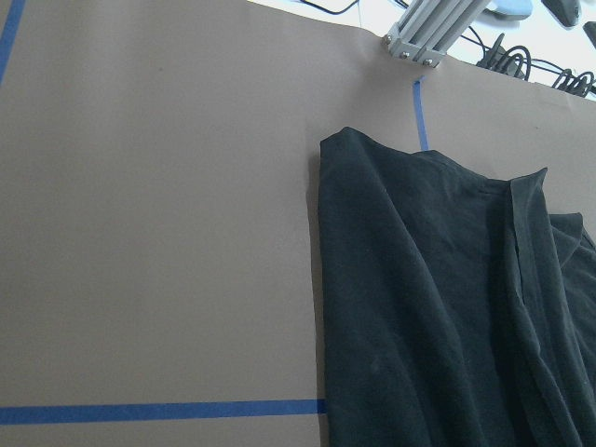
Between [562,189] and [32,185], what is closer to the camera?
[32,185]

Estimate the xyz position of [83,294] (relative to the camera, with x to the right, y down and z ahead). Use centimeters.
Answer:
(-14.7, 4.7, 29.6)

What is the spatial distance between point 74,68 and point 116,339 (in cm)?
22.8

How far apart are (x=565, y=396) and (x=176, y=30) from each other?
50.6 cm

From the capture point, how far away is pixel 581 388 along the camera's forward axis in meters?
0.400

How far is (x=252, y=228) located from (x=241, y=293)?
5.7 cm

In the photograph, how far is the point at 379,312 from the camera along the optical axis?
0.367 metres

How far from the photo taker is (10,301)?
279 millimetres

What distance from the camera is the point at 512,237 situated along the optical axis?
454 mm

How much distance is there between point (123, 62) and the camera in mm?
378

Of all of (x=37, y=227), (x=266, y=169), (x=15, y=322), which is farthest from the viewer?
(x=266, y=169)

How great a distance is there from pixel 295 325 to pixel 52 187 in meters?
0.208

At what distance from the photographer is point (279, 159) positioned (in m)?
0.397

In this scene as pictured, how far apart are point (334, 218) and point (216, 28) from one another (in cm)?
22.6

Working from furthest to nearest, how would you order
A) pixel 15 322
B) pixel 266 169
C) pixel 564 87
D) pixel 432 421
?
pixel 564 87 > pixel 266 169 > pixel 432 421 > pixel 15 322

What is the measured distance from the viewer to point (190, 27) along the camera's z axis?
1.378 ft

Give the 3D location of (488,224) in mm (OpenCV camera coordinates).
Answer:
(201, -1, 459)

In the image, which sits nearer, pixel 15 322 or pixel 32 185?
pixel 15 322

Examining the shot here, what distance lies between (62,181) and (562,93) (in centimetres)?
64.4

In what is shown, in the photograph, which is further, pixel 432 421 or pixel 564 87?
pixel 564 87

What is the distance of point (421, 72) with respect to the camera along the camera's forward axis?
51.6 centimetres

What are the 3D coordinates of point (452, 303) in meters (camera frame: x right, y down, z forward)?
(0.143, 0.072, 0.403)

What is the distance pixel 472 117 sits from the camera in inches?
20.46
